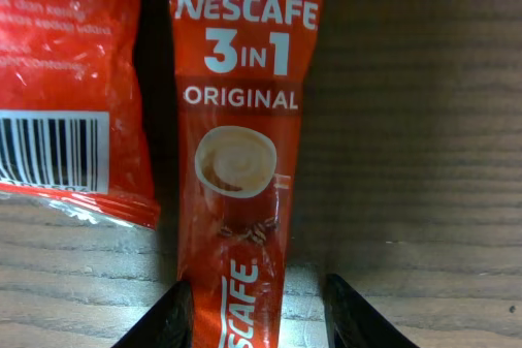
- the red pouch seen at 32,98 up/down from approach axis (gripper frame): 6.1 centimeters up
- the red pouch seen at 32,98 L-R distance from jaws: 3.7 centimeters left
- the red pouch seen at 32,98 depth estimate: 5.6 centimeters
